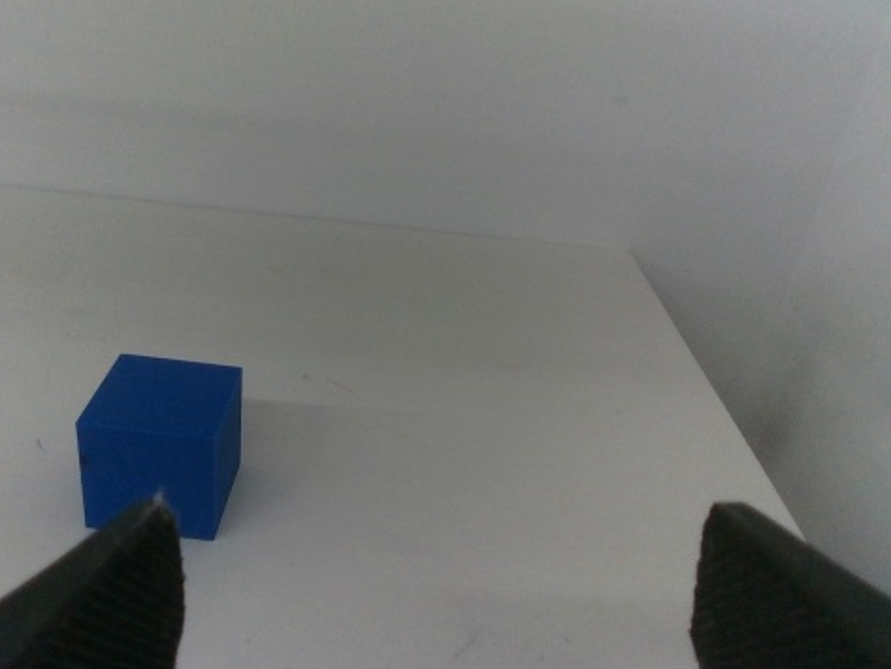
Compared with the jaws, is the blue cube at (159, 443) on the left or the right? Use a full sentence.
Aligning the TCP with the blue cube at (159, 443) requires a shift to the left.
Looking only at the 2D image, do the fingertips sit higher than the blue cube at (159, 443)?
No.
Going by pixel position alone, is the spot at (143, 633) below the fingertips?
Yes.
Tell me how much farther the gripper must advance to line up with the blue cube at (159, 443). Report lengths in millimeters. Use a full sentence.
Measured along the approach axis, the fingertips are short of the blue cube at (159, 443) by 181 millimeters.
